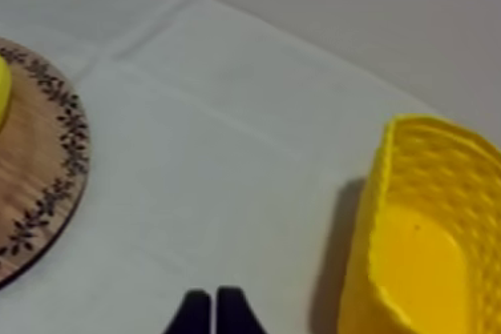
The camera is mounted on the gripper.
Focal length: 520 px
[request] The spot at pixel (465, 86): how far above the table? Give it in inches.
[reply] 1.7 in
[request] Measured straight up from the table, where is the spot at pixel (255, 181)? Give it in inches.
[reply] 0.0 in
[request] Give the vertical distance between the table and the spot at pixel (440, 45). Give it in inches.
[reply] 2.9 in
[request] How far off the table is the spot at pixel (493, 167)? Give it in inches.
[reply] 3.4 in
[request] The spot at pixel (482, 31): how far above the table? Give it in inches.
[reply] 4.6 in
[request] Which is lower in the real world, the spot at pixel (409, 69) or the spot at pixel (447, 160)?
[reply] the spot at pixel (409, 69)
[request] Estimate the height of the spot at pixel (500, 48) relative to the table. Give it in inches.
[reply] 4.3 in
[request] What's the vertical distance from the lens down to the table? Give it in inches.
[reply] 12.8 in
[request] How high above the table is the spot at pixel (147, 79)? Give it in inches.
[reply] 0.0 in
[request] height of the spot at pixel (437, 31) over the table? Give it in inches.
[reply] 3.4 in
